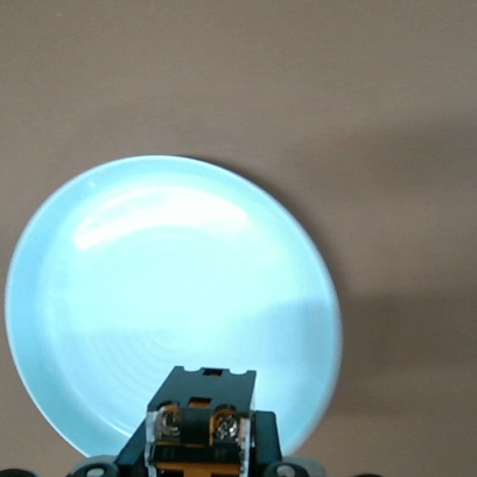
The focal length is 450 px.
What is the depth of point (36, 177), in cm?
25.8
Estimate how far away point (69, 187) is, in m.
0.237
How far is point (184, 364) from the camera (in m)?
0.257
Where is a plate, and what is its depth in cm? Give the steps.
Location: (158, 262)
Edge pixels: (5, 307), (336, 301)
Size in the image = √((336 - 5)² + (307 - 301)²) = 331 px
Actual size ≈ 18.4 cm
Depth = focal length · actual size / size in the image = 450 · 18.4 / 331 = 25.0 cm
